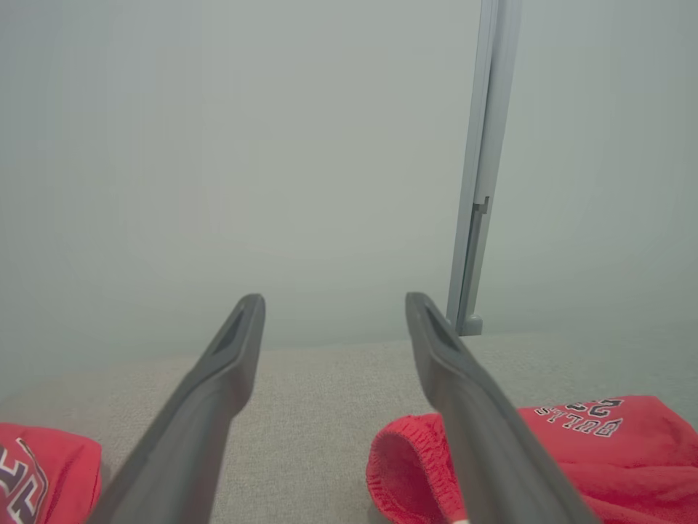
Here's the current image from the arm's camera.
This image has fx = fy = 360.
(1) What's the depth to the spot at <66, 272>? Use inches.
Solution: roughly 24.1 in
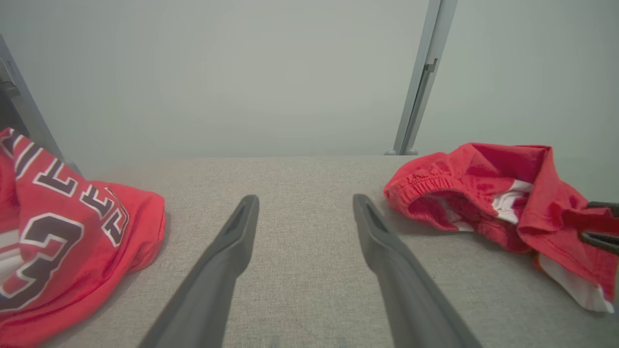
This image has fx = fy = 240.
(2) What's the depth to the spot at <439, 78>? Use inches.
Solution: roughly 25.8 in
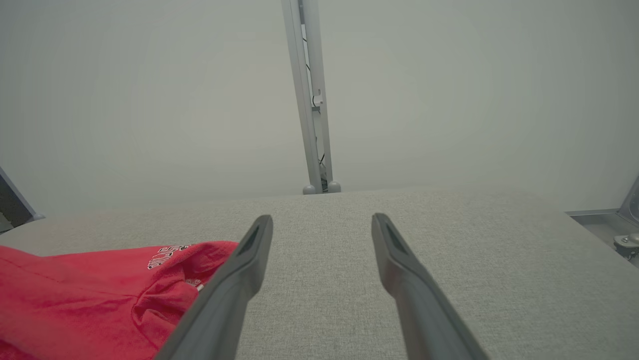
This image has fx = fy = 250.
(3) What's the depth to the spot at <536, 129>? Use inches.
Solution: roughly 25.2 in
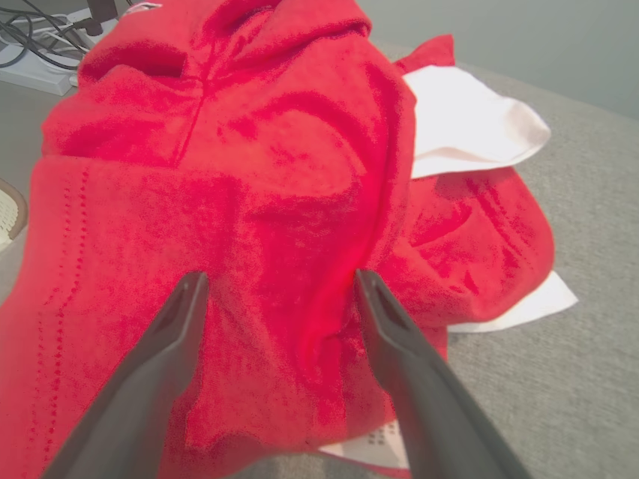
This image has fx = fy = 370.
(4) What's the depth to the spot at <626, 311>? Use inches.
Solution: roughly 6.8 in
